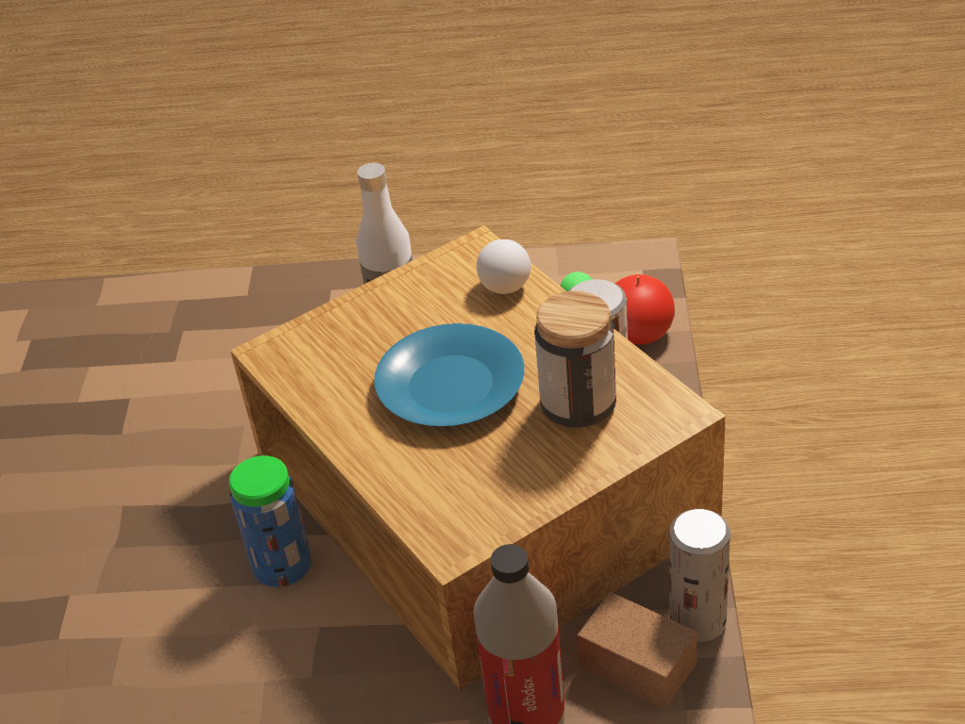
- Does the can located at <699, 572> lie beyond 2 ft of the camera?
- yes
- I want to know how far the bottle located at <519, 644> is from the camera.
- about 3.8 ft
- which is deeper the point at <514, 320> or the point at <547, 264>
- the point at <547, 264>
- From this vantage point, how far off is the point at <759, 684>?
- about 7.0 ft
